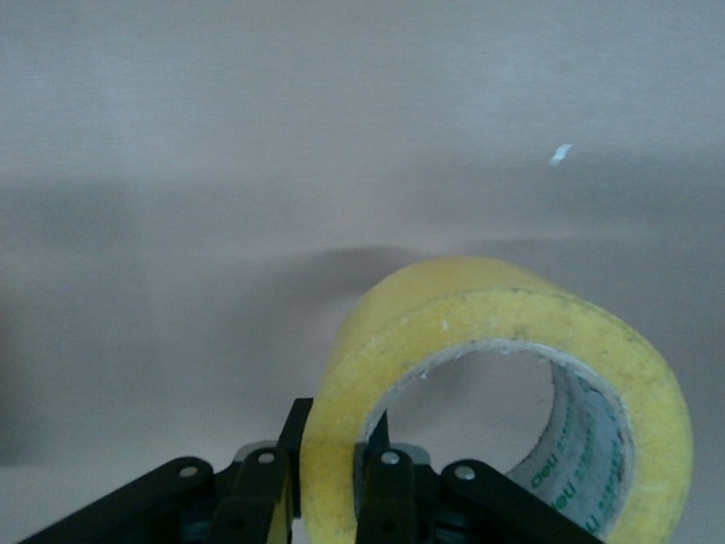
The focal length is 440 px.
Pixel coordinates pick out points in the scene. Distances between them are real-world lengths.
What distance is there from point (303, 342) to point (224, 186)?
8.8 cm

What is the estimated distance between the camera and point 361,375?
11.7 centimetres

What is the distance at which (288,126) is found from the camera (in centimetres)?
20.0

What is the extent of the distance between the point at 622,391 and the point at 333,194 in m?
0.144

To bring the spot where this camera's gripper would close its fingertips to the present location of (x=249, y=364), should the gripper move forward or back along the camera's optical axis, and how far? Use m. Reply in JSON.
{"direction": "forward", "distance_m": 0.069}

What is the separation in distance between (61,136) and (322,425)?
18.2 cm

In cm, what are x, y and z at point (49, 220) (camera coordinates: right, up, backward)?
(-15.2, 2.7, -20.9)

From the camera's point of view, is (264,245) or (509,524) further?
(264,245)

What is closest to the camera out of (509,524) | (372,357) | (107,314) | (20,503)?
(509,524)

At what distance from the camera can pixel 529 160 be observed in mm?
208

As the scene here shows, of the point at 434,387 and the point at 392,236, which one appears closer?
the point at 392,236

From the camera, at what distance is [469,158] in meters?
0.207

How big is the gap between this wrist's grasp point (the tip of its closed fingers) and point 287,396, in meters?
0.082

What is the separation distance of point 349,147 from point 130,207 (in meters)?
0.108

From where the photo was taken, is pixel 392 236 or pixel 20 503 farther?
pixel 20 503

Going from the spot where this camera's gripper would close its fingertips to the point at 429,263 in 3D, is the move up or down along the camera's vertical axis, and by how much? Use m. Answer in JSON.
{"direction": "up", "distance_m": 0.067}

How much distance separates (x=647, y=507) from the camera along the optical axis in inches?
4.81

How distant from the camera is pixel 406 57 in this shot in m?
0.194

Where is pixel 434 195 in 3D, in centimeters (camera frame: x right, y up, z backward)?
(3.3, 3.9, -21.1)

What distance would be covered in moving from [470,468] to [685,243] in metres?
0.188

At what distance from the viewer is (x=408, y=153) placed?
20.5cm

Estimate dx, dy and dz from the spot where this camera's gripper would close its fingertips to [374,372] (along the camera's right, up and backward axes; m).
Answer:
(0.013, 0.037, 0.047)

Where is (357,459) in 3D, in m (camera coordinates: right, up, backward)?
(-0.002, -0.051, -0.122)

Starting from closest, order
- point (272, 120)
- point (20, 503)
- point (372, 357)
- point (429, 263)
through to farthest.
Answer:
1. point (372, 357)
2. point (429, 263)
3. point (272, 120)
4. point (20, 503)

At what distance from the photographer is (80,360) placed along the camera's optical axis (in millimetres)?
230

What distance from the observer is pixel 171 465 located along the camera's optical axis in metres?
0.112
